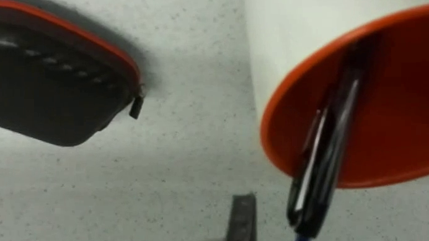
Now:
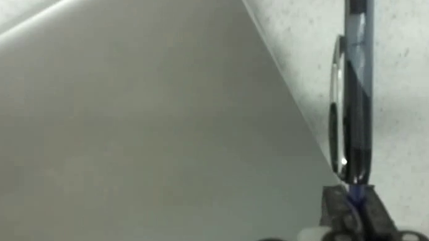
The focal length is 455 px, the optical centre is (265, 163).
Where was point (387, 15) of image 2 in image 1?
out of view
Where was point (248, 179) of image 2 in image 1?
out of view
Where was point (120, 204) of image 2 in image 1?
out of view
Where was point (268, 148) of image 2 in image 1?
out of view
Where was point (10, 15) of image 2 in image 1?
out of view
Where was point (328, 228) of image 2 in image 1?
on the gripper
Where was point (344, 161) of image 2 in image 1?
moved
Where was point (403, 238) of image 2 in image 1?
on the gripper
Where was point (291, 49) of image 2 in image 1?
out of view
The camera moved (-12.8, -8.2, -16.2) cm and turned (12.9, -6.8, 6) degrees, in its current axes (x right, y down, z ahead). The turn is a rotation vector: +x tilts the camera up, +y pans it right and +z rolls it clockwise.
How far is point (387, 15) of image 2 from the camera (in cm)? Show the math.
In image 1: out of view, so can't triangulate
Estimated depth ≈ 23.2 cm
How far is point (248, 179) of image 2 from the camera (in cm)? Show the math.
In image 1: out of view, so can't triangulate
Estimated depth ≈ 28.0 cm
